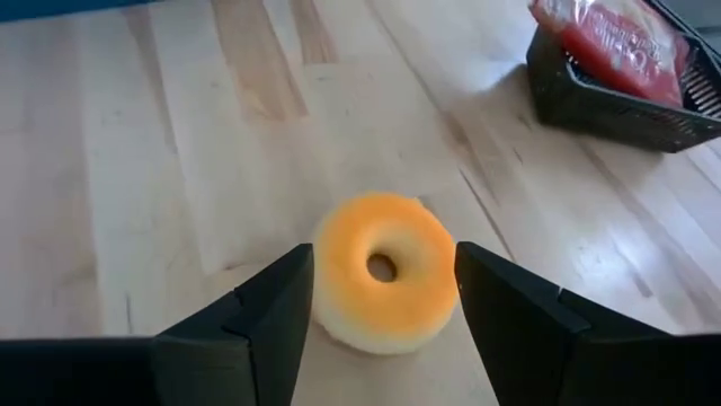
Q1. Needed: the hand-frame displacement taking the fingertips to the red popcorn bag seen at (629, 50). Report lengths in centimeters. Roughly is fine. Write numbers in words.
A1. nineteen centimetres to the right / seven centimetres up / twenty centimetres forward

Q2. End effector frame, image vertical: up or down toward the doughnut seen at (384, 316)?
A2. down

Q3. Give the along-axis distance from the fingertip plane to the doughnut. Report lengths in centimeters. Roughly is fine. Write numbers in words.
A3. four centimetres

